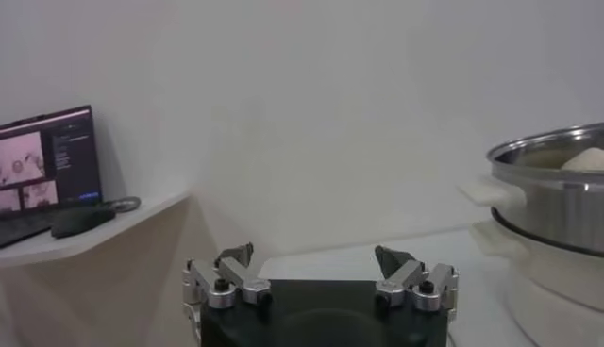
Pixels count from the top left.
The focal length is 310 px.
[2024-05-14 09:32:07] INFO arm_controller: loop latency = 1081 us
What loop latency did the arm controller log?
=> 1081 us
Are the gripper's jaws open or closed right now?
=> The gripper is open, with a wide gap between its two jaws.
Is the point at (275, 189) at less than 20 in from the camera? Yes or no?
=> no
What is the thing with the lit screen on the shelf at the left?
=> A laptop
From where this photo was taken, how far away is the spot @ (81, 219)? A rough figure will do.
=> 21 in from the camera.
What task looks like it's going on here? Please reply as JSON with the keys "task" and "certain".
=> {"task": "possibly handling food in the stacked pot on the right", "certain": false}
